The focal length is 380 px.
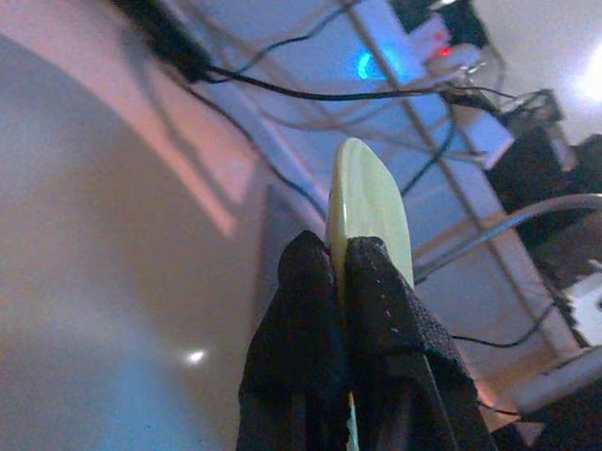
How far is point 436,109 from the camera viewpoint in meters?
0.495

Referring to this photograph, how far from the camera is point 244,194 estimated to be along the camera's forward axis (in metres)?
0.381

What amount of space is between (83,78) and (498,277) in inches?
25.05

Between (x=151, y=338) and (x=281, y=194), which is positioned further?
(x=281, y=194)

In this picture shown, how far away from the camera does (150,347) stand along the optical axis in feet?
0.533

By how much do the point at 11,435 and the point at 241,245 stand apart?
211 millimetres

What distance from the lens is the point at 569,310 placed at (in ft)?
2.231

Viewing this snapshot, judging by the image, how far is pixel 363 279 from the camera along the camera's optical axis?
0.242ft

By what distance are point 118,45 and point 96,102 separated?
0.381 feet

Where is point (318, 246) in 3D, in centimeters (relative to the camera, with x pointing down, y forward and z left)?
(0.4, 8.4, -0.3)

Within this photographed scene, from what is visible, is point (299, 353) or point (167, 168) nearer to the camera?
point (299, 353)

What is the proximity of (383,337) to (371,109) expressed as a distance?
48.2 centimetres

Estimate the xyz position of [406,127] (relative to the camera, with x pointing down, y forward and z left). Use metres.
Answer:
(-0.138, 0.521, -0.137)

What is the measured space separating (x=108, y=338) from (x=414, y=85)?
0.451 metres

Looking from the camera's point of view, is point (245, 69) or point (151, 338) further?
point (245, 69)

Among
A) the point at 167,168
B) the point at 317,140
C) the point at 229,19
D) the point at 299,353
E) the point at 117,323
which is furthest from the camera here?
the point at 317,140

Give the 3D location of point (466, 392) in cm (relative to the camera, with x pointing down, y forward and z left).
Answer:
(2.7, 6.4, -2.6)

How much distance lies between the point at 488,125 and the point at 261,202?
31.0cm

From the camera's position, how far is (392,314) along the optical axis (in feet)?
0.218

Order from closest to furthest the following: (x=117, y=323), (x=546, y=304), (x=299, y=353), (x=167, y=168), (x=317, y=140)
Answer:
(x=299, y=353) < (x=117, y=323) < (x=167, y=168) < (x=317, y=140) < (x=546, y=304)

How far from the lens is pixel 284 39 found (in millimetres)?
451

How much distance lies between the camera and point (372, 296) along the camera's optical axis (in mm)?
70

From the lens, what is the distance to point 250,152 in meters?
0.475
